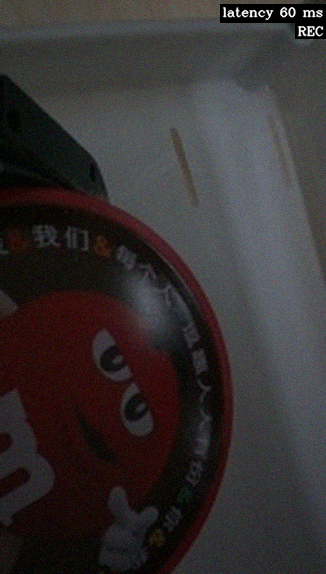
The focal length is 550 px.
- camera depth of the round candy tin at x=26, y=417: 7 cm.
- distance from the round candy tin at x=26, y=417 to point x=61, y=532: 2 cm.
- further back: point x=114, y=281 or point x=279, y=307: Point x=279, y=307.
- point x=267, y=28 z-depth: 23 cm.
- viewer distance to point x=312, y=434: 25 cm.
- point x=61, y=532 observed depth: 7 cm.
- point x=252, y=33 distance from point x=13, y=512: 21 cm.
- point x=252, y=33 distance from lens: 23 cm.
